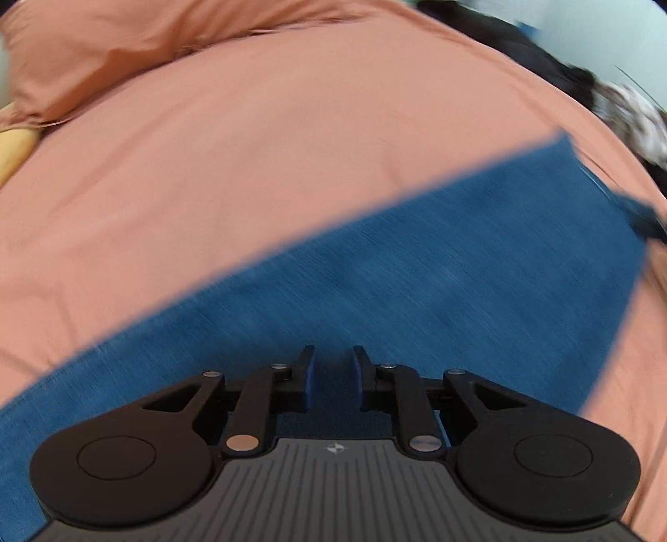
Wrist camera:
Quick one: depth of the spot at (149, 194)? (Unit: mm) 227 mm.
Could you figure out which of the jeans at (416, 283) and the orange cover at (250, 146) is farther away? The orange cover.
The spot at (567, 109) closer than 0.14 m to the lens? No.
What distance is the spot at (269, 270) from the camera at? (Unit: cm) 17.8 cm.
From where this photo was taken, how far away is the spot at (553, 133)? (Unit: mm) 298 mm.
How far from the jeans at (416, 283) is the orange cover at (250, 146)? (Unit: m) 0.190 m.
